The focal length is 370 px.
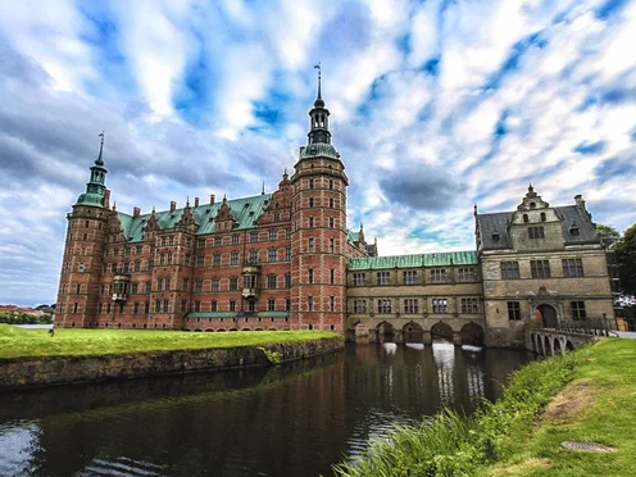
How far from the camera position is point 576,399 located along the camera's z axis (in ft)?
33.0

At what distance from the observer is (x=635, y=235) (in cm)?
4138

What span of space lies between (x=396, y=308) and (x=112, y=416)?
3776cm

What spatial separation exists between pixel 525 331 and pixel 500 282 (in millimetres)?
5658

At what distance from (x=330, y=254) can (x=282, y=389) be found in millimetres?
26485

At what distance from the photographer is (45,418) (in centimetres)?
1391

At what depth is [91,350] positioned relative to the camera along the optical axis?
71.0 feet

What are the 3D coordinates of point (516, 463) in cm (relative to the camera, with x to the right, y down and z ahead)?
(334, 382, 621)

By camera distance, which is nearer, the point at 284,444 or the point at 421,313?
the point at 284,444

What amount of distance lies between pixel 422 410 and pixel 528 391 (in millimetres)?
4297

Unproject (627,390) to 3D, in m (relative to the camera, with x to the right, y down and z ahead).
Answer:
(7.93, 3.91, 9.55)

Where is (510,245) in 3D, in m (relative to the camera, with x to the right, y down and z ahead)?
(21.95, 0.86, 42.38)

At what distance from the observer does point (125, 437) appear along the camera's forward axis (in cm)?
1215

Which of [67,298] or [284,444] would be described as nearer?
[284,444]

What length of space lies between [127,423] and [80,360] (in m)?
9.62

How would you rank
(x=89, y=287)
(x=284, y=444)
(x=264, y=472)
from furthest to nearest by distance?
(x=89, y=287) > (x=284, y=444) > (x=264, y=472)

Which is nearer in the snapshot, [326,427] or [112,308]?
[326,427]

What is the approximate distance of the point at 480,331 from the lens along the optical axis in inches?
1900

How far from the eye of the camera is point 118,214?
6431cm

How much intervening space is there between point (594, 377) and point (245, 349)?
2186 cm

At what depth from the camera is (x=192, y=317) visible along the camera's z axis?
52.8 metres

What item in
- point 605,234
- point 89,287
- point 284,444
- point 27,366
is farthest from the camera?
point 89,287

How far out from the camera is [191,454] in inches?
424
